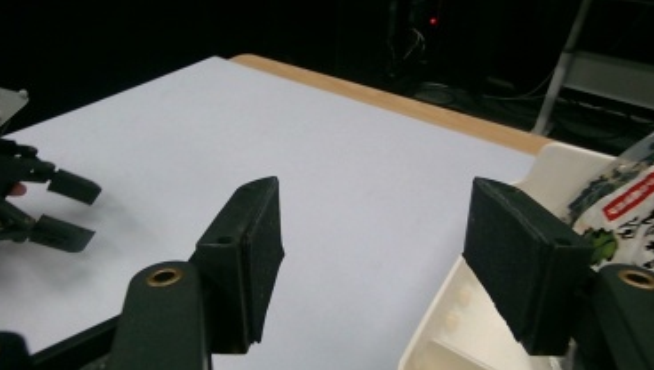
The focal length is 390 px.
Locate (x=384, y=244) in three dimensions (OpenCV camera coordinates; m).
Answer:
(0.053, 0.054, 0.350)

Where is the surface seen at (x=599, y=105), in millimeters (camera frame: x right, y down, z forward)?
(1287, -373, 1772)

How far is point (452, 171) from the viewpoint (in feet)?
1.404

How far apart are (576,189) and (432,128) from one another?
0.733 ft

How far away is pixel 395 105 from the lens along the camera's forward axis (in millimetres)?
588

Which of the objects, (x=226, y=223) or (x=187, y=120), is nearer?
(x=226, y=223)

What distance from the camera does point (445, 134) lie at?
0.488 metres

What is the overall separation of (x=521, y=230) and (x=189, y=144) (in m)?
0.465

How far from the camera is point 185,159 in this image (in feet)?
1.527

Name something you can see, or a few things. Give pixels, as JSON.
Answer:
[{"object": "tray", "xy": [448, 335]}]

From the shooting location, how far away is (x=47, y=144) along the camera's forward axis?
1.629ft

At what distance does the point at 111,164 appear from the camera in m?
0.462

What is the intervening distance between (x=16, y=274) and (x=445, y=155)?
43.9cm

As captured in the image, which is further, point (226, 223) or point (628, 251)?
point (628, 251)

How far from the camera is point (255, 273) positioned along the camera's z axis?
0.077m

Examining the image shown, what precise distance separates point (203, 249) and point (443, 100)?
197.6 cm

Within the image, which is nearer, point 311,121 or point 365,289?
point 365,289

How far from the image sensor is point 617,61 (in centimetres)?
134.9
